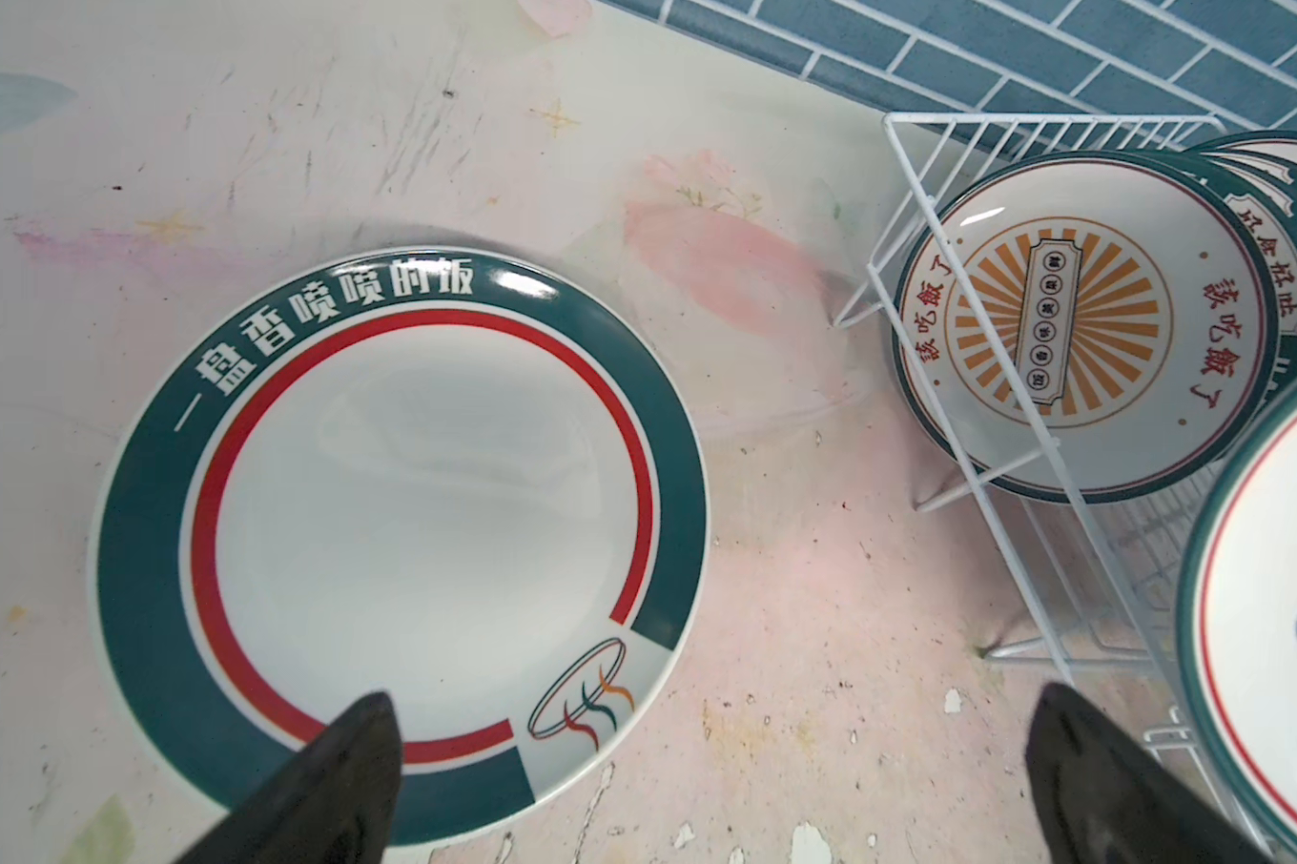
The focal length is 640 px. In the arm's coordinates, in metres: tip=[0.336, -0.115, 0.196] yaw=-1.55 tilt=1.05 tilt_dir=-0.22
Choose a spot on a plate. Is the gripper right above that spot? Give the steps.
Plate: pixel (401, 504)
Going straight down, the gripper lands at: (527, 743)
Gap right in the picture ≈ -0.055 m
Gap up in the picture ≈ 0.077 m
Picture right, in the arm's axes = (cos(yaw), sin(yaw)) = (cos(-1.55), sin(-1.55)) = (0.021, -1.000)
Picture up, in the arm's axes = (-sin(yaw), cos(yaw)) = (1.000, 0.021)
Move = gap right × picture right + gap up × picture up = -0.055 × (0.021, -1.000) + 0.077 × (1.000, 0.021) = (0.076, 0.057) m
New position = tip + move = (0.336, -0.115) + (0.076, 0.057) = (0.412, -0.058) m
Length of the move = √(0.076² + 0.057²) = 0.095 m
Lined up (within 0.02 m)? 0.095 ≥ 0.02, so no
